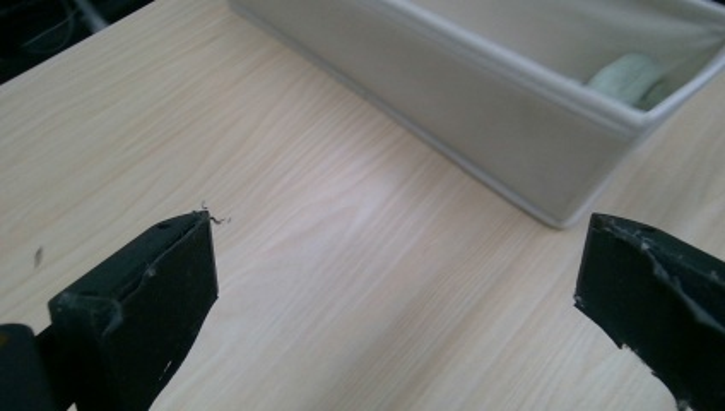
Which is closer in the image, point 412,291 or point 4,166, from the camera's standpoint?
point 412,291

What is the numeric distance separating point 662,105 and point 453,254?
0.14 metres

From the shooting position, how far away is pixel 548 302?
23.0cm

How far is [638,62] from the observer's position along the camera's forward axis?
8.95 inches

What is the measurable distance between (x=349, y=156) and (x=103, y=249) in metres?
0.19

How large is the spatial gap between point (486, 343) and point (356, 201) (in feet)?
0.42

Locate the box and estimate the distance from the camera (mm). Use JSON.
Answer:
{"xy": [477, 110], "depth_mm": 225}

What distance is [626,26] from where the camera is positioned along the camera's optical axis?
0.735 ft

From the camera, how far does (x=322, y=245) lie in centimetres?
25.9

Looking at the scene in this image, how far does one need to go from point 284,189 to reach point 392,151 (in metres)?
0.09

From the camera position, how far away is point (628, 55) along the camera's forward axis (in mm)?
231

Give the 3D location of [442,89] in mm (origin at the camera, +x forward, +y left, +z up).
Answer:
(237, -51, 74)

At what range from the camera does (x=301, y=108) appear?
32.1 cm

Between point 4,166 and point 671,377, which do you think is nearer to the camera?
point 671,377

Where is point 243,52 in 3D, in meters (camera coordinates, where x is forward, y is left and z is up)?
(0.363, 0.117, 0.151)

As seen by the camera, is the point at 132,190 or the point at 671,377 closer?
the point at 671,377

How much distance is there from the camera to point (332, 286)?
24.4 cm

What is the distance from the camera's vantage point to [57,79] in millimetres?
361
